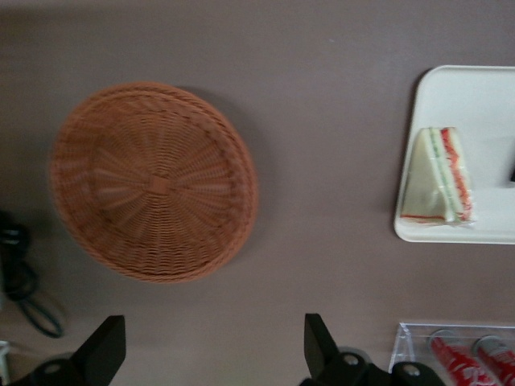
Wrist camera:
The longest side of the sandwich located at (442, 176) is approximately 136 millimetres.
The real-world distance between the cream tray located at (483, 96) and the reddish-brown wicker basket located at (154, 181) is approximately 489 millimetres.
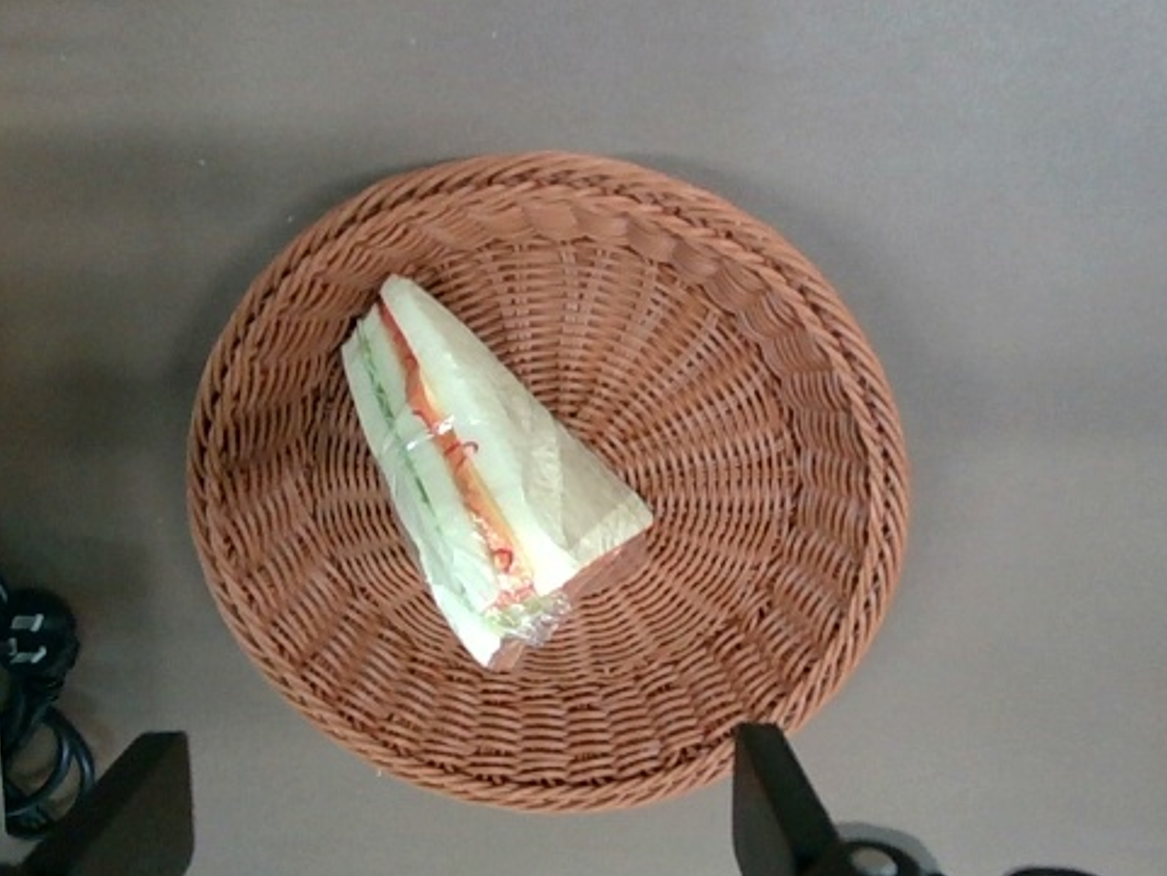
The real-world distance between the reddish-brown wicker basket located at (782, 527) and the sandwich located at (481, 471) is approximately 159 millimetres.
